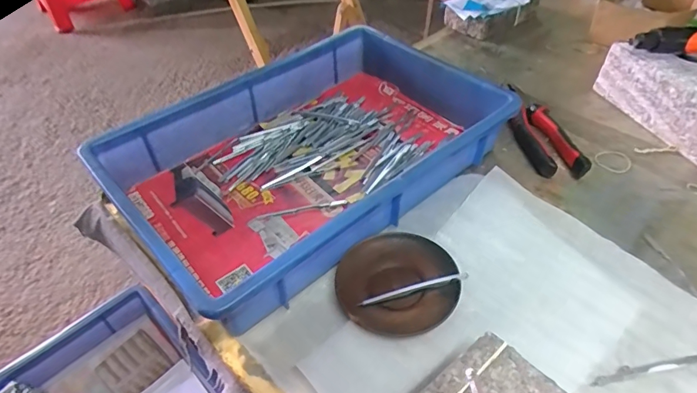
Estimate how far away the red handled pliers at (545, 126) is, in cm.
60.9
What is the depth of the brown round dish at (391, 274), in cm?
43.5
